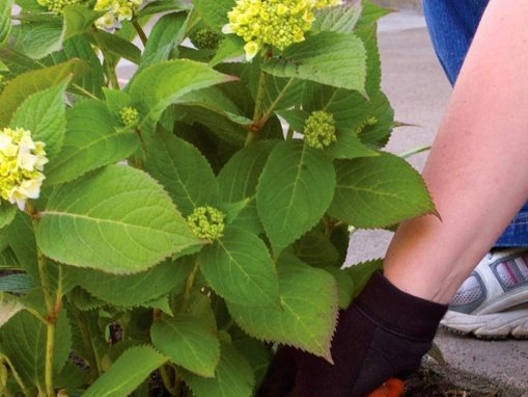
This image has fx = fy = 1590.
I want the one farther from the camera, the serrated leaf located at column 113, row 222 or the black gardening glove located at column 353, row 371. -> black gardening glove
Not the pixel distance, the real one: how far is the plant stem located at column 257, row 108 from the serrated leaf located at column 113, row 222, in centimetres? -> 17.2
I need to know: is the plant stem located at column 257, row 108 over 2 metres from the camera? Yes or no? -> no
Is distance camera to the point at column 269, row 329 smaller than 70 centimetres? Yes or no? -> no
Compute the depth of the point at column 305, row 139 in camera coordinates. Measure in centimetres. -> 125.1
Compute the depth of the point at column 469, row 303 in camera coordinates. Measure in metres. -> 1.756
